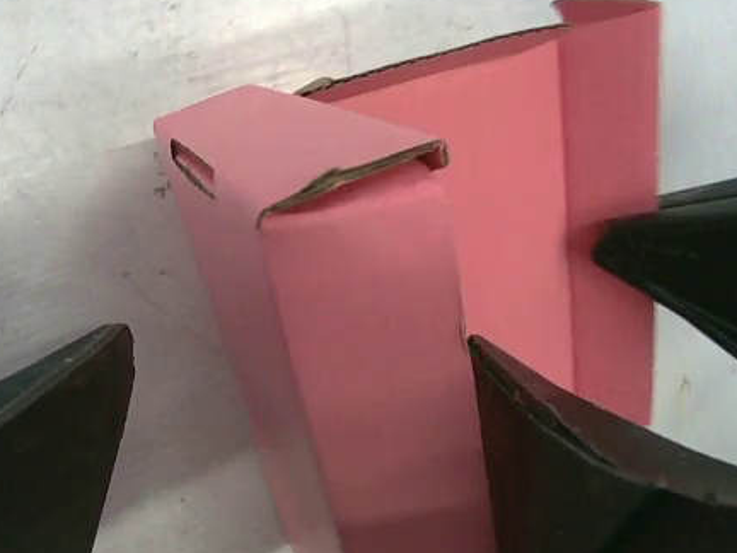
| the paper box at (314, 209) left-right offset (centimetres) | 0.5 to the right |
